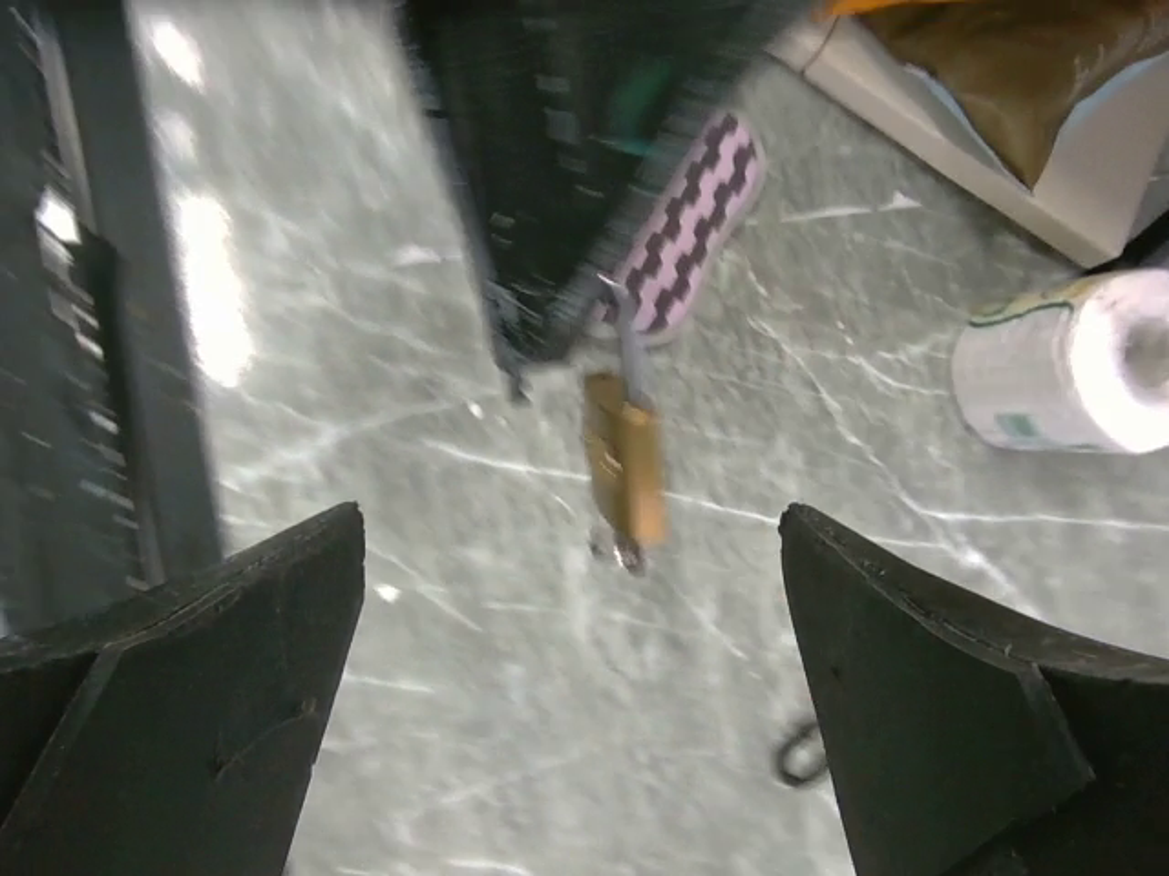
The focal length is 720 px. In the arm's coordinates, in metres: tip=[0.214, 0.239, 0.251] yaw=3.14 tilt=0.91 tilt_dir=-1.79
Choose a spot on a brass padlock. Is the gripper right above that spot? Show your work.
Brass padlock: at (623, 442)
Going straight down, the gripper lands at: (474, 472)
Gap right in the picture ≈ 0.012 m
Gap up in the picture ≈ 0.016 m
Picture right, in the arm's axes = (cos(yaw), sin(yaw)) = (cos(3.14), sin(3.14)) = (-1.000, 0.002)
Picture up, in the arm's axes = (-sin(yaw), cos(yaw)) = (-0.002, -1.000)
Move = gap right × picture right + gap up × picture up = 0.012 × (-1.000, 0.002) + 0.016 × (-0.002, -1.000) = (-0.012, -0.016) m
New position = tip + move = (0.214, 0.239) + (-0.012, -0.016) = (0.202, 0.223) m
Distance to move = √((-0.012)² + (-0.016)²) = 0.02000 m
Lined up (within 0.02 m)? 0.02000 ≥ 0.02, so no
